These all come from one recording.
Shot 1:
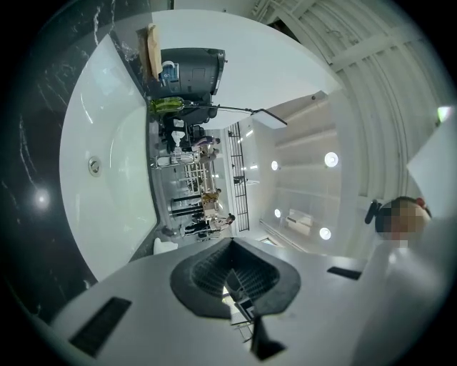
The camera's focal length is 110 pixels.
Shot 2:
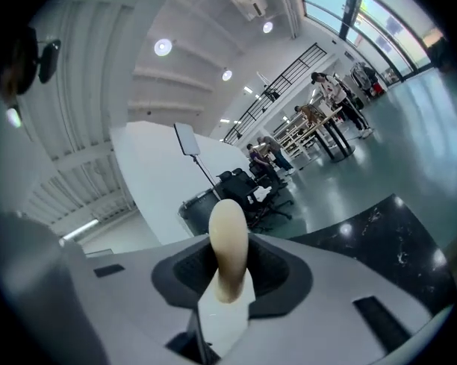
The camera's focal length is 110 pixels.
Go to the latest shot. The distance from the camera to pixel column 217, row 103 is 5.8 metres.
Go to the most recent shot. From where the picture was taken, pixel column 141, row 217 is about 3.8 metres away.
